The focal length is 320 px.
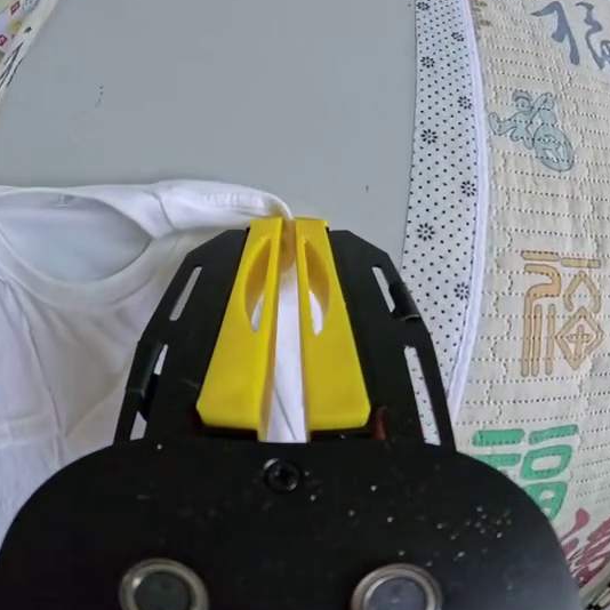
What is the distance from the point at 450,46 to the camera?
9.02 inches

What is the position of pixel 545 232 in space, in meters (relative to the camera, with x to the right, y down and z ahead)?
(0.211, -0.051, 0.232)

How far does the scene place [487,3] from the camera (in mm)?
227

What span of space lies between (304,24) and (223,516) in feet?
1.211

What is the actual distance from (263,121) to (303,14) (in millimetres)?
142

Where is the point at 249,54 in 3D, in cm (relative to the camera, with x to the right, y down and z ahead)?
(-5.4, -24.2, 24.9)

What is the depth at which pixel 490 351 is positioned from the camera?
0.788 ft

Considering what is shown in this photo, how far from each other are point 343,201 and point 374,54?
0.154 metres

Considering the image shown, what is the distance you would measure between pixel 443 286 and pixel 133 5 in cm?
51.0

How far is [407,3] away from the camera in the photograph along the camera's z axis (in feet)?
0.753

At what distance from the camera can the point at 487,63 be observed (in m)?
0.231

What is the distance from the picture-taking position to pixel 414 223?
0.782 ft

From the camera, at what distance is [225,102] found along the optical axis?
25.2 centimetres

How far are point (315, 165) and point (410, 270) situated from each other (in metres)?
0.113

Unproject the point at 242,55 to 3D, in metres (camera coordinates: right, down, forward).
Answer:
(-0.061, -0.242, 0.250)

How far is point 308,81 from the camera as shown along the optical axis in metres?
0.243

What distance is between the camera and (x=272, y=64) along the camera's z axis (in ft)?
0.808

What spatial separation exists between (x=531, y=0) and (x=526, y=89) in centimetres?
16.9
